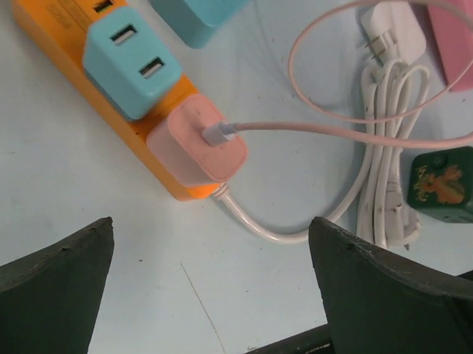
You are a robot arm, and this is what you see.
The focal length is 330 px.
1. To narrow the gripper's gap from the pink power strip, is a move to the left or to the right needed?
right
2. gripper right or left of the white plug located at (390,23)?
left
